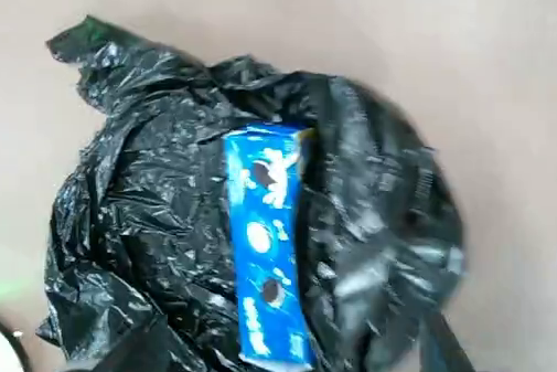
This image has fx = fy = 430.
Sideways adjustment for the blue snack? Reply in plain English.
Just about 3.0 cm to the left.
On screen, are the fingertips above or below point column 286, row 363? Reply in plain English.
In the photo, the fingertips are above point column 286, row 363.
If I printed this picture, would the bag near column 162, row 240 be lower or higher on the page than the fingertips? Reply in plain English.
In the picture, the bag near column 162, row 240 appears higher than the fingertips.
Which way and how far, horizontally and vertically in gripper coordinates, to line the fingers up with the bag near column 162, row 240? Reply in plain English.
Move 14.1 cm to the left and 3.6 cm down.
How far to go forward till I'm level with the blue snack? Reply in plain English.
Around 14.5 cm to go.
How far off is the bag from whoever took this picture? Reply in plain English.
That's 39.6 cm.
